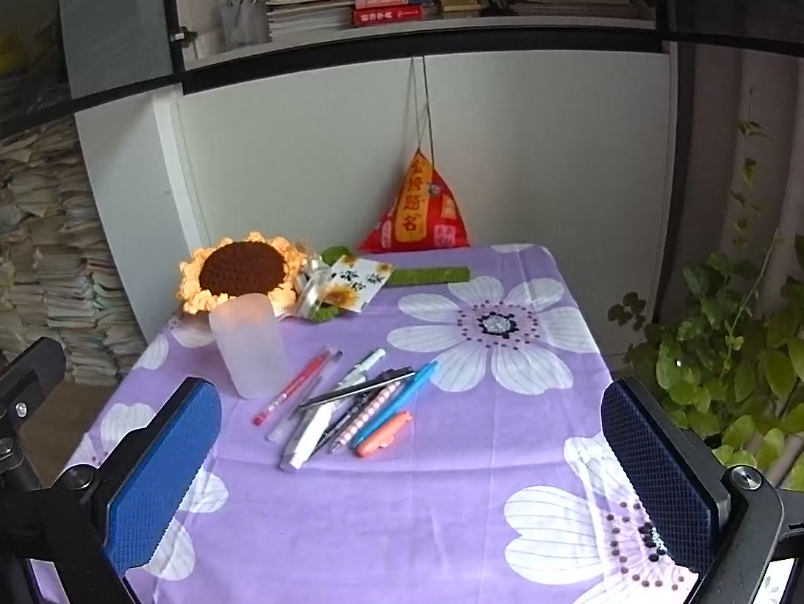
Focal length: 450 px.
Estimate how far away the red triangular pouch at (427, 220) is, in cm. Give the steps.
Physical span: about 16.0 cm
Opposite edges: (394, 201), (469, 245)
Span in pixels = sqrt((469 - 394)^2 + (245 - 201)^2) = 87 px
Depth = focal length * physical span / span in pixels = 450 * 16.0 / 87 = 82.8 cm
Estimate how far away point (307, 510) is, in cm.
32.6
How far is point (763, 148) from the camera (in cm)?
61.8
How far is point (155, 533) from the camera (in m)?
0.068
